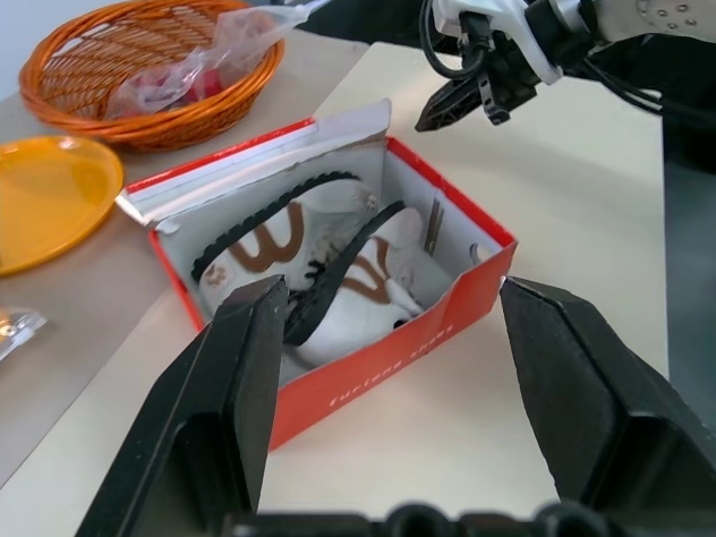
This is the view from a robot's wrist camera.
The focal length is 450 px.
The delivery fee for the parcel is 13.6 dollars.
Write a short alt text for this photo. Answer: White shoes in an open box on a table, seen between two black gripper jaws.
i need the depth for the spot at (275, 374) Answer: Roughly 86 mm.
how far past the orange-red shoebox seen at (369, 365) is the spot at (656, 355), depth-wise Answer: Roughly 41 mm.
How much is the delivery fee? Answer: 13.6 dollars
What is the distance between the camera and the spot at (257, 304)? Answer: Roughly 78 mm.
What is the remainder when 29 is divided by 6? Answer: The remainder is 5.
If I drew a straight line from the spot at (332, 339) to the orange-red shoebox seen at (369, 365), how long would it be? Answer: Roughly 26 mm.
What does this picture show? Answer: A robot gripper's black jaws are in front of an open red and white box holding a pair of white shoes with brown details, on a pale table with a wicker basket and a yellow plate nearby.
